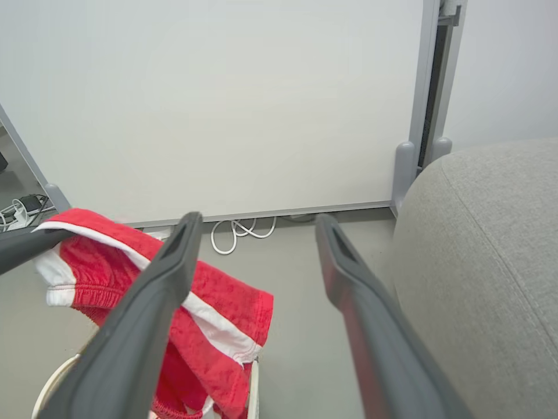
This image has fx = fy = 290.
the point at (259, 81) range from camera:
59.6 cm
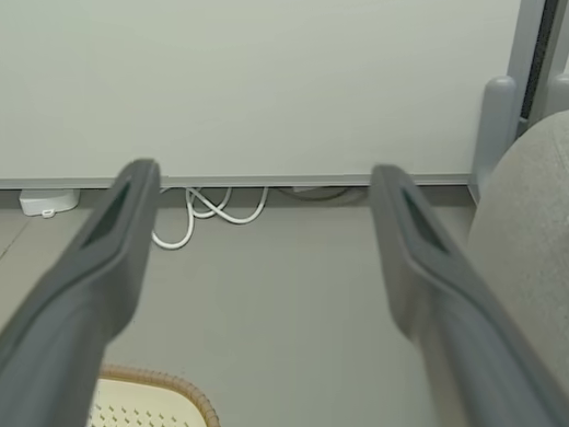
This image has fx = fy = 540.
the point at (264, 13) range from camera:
66.0 cm
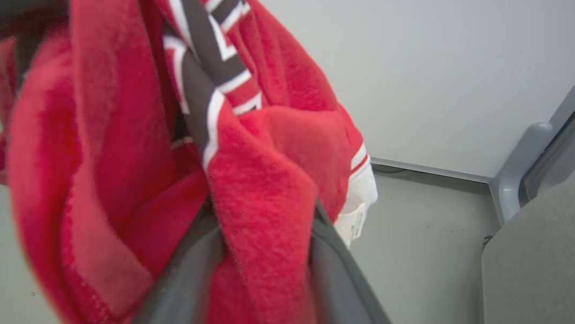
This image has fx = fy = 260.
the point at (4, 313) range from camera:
49.0 cm
